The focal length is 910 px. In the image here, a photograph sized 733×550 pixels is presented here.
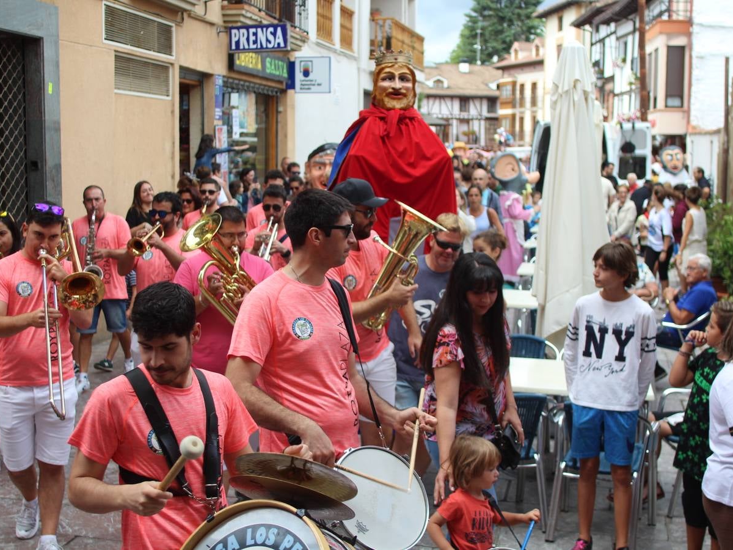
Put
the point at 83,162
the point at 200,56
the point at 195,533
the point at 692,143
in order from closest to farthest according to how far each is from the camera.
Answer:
the point at 195,533
the point at 83,162
the point at 200,56
the point at 692,143

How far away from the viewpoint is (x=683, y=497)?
4.75m

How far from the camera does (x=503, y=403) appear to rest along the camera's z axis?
14.7ft

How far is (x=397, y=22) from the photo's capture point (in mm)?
26554

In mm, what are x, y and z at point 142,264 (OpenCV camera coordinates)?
(-1906, -91, 7720)

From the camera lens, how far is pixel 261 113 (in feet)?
58.9

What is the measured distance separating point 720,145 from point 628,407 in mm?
20387

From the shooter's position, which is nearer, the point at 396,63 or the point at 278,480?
the point at 278,480

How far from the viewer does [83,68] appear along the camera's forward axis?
32.5 feet

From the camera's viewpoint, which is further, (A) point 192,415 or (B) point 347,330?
(B) point 347,330

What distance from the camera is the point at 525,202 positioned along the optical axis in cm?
2043

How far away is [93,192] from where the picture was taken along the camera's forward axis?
818cm

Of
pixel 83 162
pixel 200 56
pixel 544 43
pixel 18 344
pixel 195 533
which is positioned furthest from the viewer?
pixel 544 43

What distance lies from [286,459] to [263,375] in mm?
972

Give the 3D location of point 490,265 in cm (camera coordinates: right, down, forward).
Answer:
(58, -4, 425)

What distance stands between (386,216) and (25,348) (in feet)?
8.86

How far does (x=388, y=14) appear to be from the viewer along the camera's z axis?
29772 mm

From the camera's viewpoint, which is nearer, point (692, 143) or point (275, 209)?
point (275, 209)

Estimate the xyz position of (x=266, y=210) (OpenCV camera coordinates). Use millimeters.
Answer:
(-818, -528, 7439)

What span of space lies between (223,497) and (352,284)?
2.23 metres

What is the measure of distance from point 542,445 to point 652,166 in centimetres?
2103

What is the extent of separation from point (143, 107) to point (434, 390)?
815 cm

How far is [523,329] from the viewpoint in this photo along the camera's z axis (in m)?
9.19
